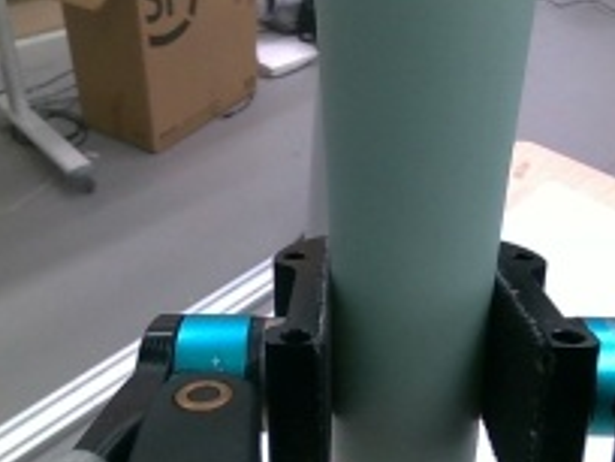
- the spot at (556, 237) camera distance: 66.2cm
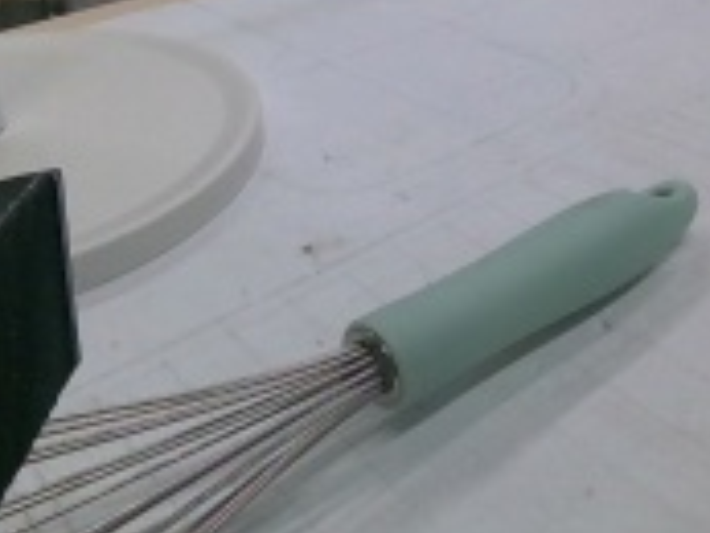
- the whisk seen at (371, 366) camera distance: 20.2cm
